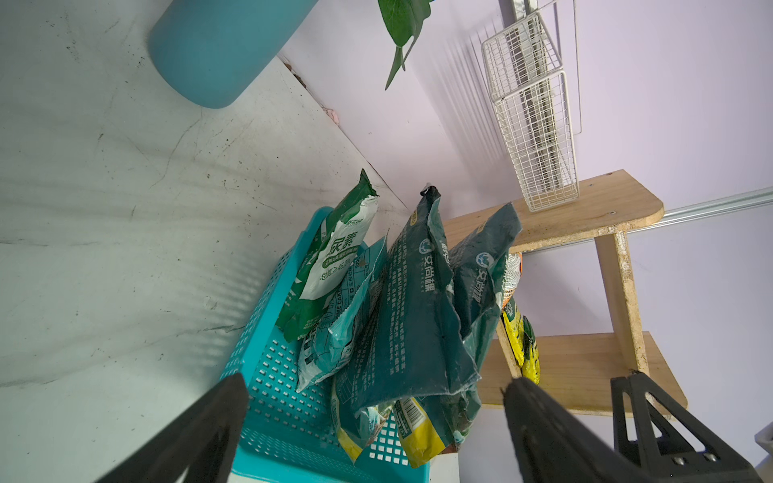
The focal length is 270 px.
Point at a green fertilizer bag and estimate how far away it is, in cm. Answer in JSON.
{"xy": [331, 254], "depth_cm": 28.3}
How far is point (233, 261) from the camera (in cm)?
34.0
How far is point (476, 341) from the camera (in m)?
0.203
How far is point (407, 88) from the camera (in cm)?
52.6
